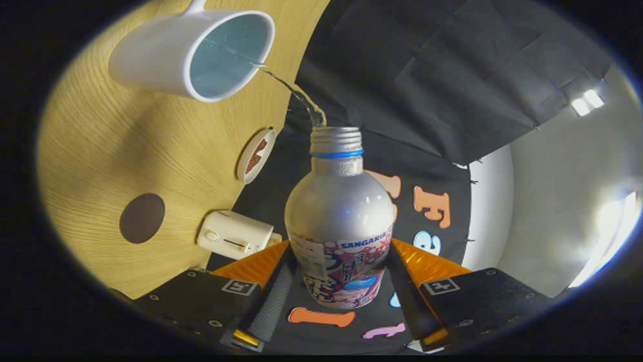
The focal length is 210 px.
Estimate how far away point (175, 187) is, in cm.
23.2
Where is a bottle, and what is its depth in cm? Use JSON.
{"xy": [340, 215], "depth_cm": 9.7}
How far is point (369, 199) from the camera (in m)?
0.104
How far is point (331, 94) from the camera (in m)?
0.870
